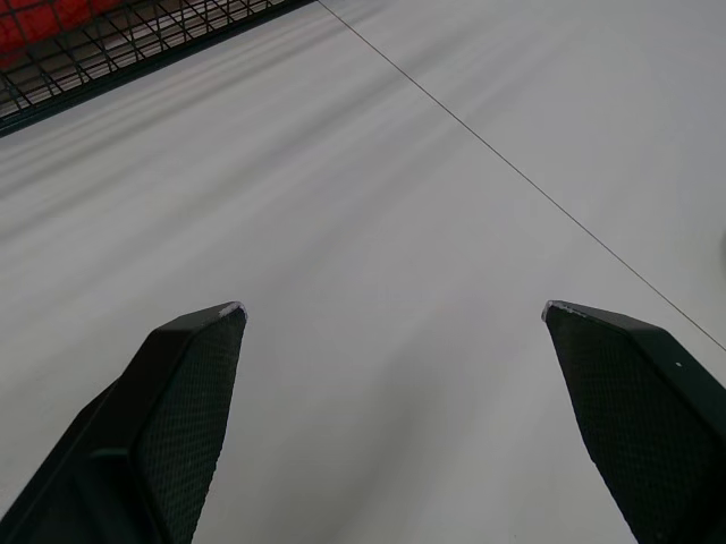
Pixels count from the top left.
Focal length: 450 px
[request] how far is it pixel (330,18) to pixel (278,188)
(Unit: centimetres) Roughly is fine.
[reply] 20 centimetres
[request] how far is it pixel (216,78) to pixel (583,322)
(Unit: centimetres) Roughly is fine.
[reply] 32 centimetres
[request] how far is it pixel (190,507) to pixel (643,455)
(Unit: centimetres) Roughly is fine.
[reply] 7 centimetres
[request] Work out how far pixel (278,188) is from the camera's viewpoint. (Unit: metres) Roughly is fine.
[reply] 0.27 metres
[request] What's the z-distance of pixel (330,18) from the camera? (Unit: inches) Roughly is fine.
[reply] 15 inches
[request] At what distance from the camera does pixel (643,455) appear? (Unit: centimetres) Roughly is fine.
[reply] 7 centimetres
